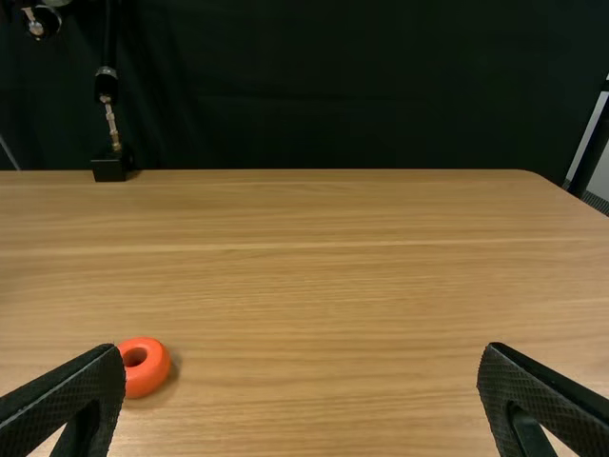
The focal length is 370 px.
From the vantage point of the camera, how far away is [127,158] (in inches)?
23.20

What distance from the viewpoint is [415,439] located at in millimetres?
232

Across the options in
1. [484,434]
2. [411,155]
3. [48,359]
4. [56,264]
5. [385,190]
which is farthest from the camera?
[411,155]

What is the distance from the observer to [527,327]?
317 millimetres

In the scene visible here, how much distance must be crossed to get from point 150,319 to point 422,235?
0.313m

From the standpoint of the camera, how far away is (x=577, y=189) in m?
0.810

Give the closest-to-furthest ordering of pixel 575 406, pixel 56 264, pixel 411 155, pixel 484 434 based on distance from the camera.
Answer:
pixel 575 406
pixel 484 434
pixel 56 264
pixel 411 155

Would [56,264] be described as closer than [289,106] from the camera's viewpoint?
Yes

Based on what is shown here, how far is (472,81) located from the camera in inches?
26.28

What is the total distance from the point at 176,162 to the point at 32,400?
2.276ft

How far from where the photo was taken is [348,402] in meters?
0.253

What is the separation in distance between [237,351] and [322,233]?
195 millimetres

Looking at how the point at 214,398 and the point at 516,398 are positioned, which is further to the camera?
the point at 214,398

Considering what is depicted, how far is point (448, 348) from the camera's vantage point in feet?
0.971

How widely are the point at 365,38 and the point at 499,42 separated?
0.236 m

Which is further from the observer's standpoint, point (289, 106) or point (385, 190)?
point (289, 106)

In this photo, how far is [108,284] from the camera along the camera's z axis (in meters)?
0.355

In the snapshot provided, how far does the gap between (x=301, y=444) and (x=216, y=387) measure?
0.072 m

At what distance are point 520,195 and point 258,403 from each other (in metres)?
0.502

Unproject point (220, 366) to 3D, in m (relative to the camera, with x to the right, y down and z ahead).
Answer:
(-0.059, 0.102, 0.277)

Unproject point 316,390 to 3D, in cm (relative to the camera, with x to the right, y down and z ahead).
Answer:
(1.3, 11.4, 26.1)

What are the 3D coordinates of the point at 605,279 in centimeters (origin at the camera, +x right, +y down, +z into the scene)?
(31.9, 5.1, 38.0)

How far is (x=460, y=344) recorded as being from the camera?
0.985 feet
